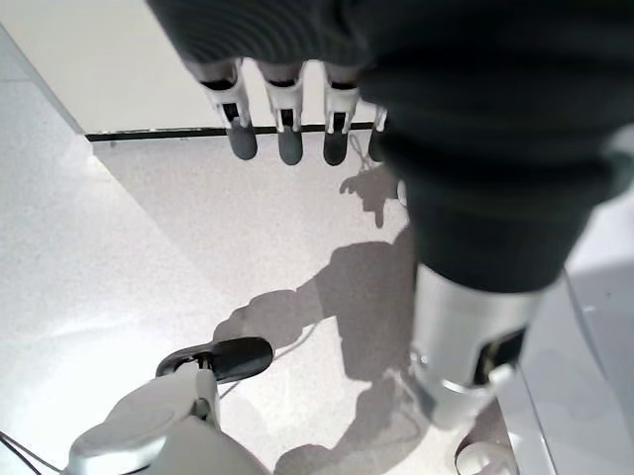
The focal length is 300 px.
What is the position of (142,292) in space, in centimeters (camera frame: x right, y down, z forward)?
(-29.2, 5.2, 52.5)

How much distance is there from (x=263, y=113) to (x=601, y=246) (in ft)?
1.770

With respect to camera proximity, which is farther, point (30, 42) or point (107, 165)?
point (107, 165)

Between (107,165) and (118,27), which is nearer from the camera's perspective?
(118,27)

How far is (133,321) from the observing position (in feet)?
1.674

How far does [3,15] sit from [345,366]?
65.3 centimetres

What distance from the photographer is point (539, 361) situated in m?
0.427

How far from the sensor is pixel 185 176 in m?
0.594

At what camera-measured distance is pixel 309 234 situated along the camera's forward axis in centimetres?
60.5

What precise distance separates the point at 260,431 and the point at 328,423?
11.2 cm

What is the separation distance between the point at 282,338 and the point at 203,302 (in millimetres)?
154

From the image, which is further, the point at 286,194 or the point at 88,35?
the point at 286,194

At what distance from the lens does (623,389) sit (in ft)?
1.094

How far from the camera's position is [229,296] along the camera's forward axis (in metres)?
0.548

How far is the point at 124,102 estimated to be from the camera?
1.615 feet

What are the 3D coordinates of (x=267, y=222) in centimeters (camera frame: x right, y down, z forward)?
(-8.9, -8.0, 59.8)

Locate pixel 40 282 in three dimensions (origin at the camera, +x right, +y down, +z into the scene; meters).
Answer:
(-0.444, 0.033, 0.501)

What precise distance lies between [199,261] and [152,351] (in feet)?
0.549

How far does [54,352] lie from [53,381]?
43 mm

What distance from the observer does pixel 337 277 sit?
0.587 m

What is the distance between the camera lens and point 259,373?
1.689ft
